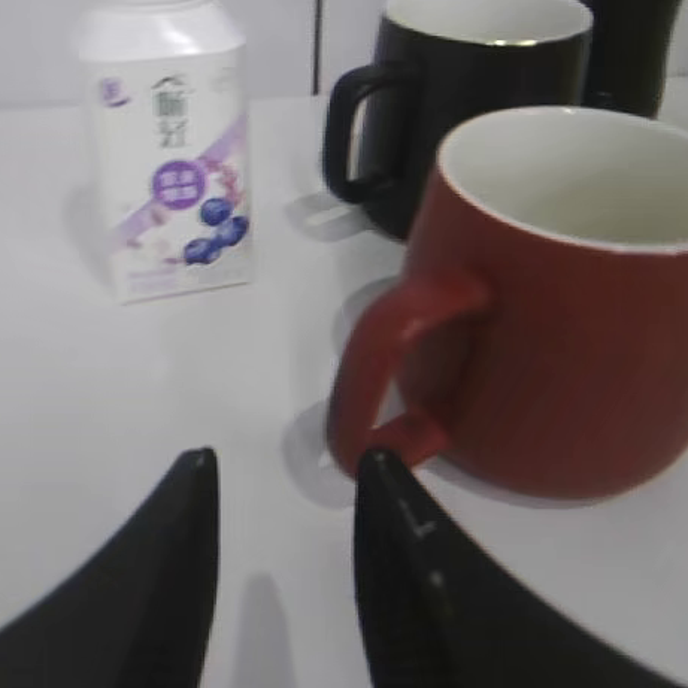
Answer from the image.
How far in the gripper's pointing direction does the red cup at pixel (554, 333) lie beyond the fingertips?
5.7 centimeters
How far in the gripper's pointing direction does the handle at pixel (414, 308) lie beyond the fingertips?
6.2 centimeters
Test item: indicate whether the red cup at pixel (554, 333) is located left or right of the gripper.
Right
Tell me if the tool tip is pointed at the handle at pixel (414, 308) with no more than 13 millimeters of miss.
No
